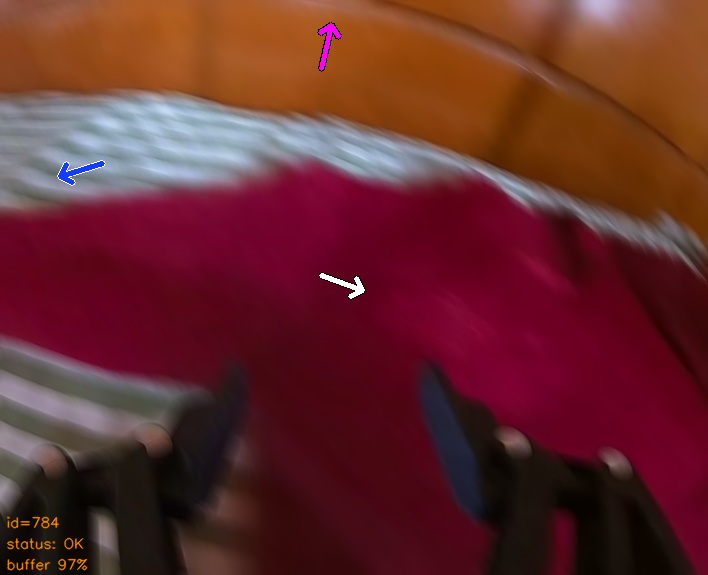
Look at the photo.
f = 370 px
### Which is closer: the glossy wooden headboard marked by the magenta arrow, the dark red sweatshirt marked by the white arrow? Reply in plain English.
It looks like the dark red sweatshirt is nearer.

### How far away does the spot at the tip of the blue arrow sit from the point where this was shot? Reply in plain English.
Estimated at 23.0 cm.

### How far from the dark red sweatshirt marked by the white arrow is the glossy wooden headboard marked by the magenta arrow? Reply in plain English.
Roughly 31.3 cm.

